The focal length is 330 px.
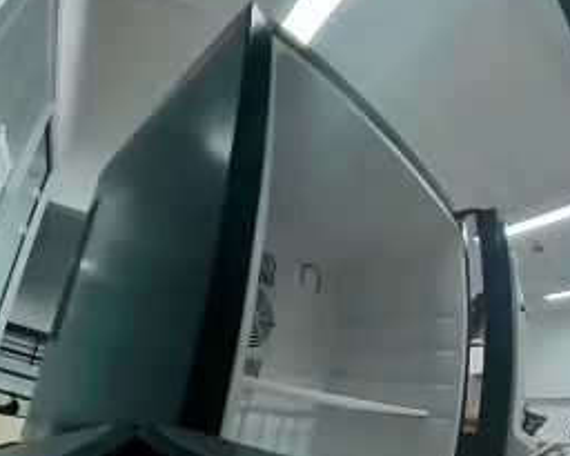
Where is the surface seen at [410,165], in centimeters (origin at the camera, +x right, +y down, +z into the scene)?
(13.5, -6.5, 38.3)

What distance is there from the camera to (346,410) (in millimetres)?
476

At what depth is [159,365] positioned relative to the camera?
143 mm

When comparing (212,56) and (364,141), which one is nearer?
(212,56)

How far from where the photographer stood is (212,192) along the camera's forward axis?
6.92 inches

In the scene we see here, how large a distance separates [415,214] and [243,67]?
318 millimetres

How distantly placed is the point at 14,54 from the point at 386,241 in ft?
4.70

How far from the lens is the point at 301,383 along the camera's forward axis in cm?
49.2

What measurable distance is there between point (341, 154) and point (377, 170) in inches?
1.88

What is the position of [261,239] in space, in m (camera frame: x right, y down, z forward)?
(-0.012, 0.006, 0.182)

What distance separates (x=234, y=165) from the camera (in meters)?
0.18

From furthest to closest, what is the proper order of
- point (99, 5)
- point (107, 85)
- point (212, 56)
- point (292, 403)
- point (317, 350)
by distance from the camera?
point (107, 85), point (99, 5), point (317, 350), point (292, 403), point (212, 56)

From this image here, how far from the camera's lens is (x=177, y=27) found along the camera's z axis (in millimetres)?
2438

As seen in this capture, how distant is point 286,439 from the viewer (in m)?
0.45

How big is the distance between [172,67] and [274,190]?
9.295 ft

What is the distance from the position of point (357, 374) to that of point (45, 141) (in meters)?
2.67

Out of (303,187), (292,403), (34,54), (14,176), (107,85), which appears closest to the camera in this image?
(303,187)

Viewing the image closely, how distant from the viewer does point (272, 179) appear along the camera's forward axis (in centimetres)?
39.2

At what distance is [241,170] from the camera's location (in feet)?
0.59

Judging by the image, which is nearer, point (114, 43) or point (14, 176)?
point (14, 176)

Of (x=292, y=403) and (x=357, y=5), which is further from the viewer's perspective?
(x=357, y=5)

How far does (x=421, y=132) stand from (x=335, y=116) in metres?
3.60

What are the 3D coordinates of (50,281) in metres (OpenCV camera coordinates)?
(-2.150, 0.489, 2.590)
